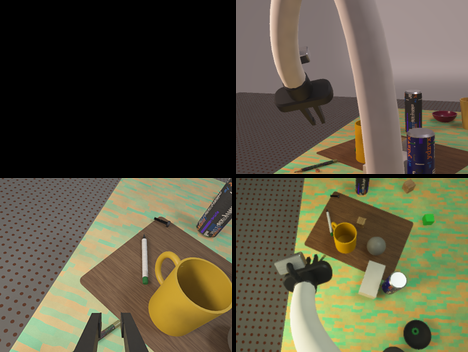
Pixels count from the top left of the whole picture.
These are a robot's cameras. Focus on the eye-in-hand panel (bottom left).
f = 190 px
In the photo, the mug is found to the right of the gripper.
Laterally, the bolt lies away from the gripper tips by 0.118 m to the right.
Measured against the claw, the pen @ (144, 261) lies right.
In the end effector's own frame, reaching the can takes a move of 0.220 m to the right, 0.120 m up and 0.241 m forward.
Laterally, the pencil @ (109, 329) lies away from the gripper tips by 0.002 m to the left.
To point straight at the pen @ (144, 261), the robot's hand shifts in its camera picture up.
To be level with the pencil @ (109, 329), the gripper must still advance 0.096 m.
